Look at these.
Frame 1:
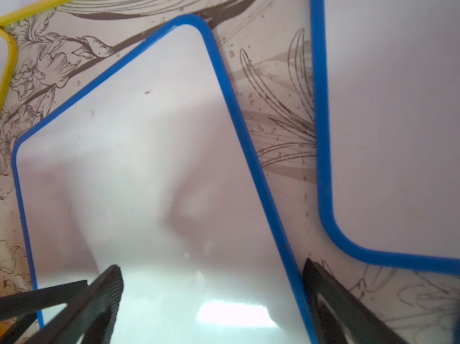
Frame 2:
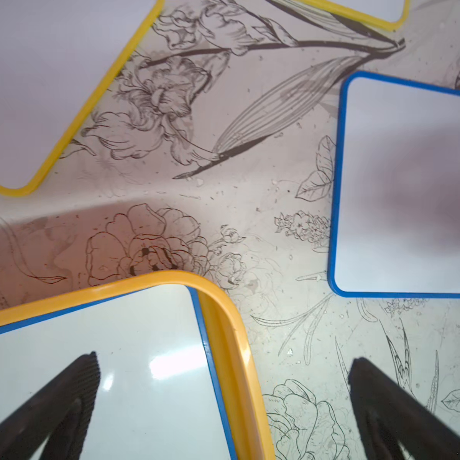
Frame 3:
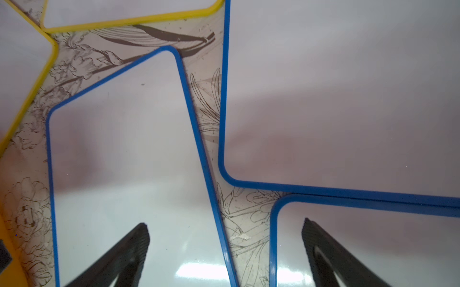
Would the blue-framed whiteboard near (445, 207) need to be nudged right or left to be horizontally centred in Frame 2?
left

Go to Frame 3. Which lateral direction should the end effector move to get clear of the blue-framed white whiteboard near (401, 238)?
left

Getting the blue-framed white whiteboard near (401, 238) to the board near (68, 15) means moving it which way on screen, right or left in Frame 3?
left

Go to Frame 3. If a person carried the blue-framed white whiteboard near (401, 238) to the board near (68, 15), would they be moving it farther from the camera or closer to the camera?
farther

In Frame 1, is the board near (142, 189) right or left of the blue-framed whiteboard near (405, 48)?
left

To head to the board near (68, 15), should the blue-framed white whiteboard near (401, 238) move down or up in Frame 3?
up

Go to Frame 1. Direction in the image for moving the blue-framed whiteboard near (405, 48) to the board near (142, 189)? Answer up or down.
down

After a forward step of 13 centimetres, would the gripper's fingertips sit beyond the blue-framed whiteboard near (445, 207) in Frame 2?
no

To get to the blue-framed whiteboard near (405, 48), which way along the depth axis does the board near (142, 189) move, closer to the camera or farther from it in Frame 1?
closer

